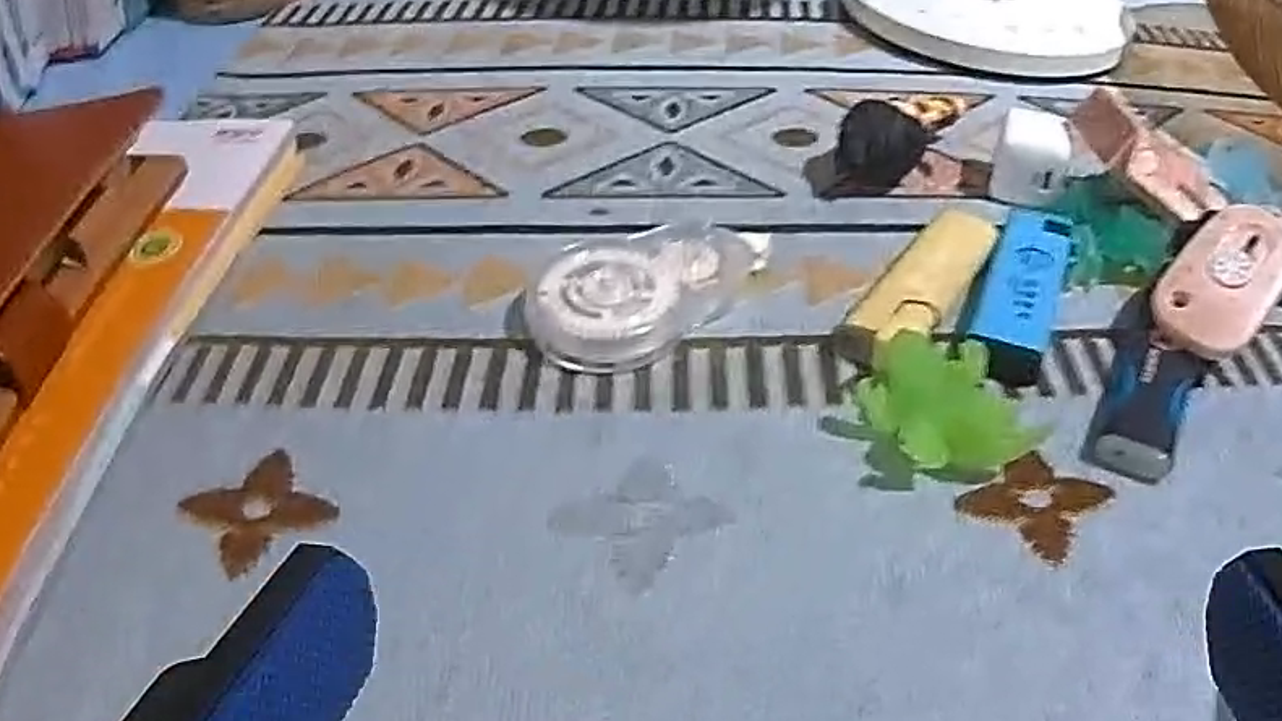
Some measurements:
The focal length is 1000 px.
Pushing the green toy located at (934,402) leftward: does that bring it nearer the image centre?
Yes.
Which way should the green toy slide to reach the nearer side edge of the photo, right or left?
Right.
